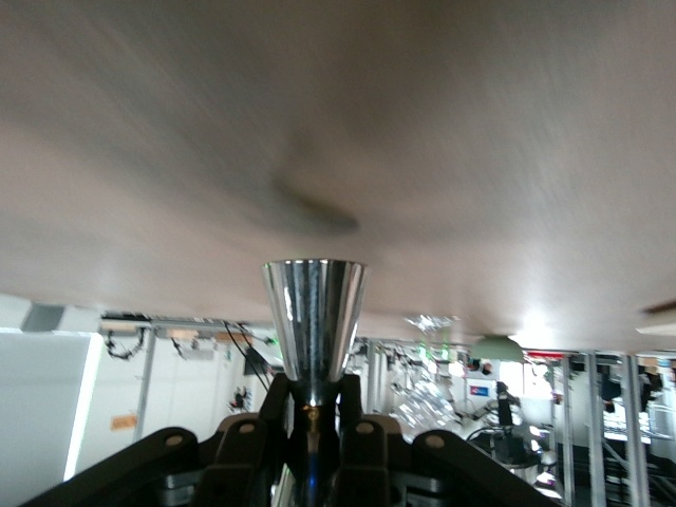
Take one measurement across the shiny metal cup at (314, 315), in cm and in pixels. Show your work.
Actual size: about 4.8 cm
Endpoints: (314, 259), (314, 405)
Size in pixels = 405 - 259 = 146 px
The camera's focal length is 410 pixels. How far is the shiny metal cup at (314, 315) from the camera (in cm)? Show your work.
Depth = focal length * actual size / size in pixels = 410 * 4.8 / 146 = 13.5 cm
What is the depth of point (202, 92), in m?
0.073
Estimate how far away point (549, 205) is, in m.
0.117
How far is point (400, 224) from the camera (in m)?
0.144
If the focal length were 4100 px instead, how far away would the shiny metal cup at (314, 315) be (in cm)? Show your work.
Depth = focal length * actual size / size in pixels = 4100 * 4.8 / 146 = 134.8 cm
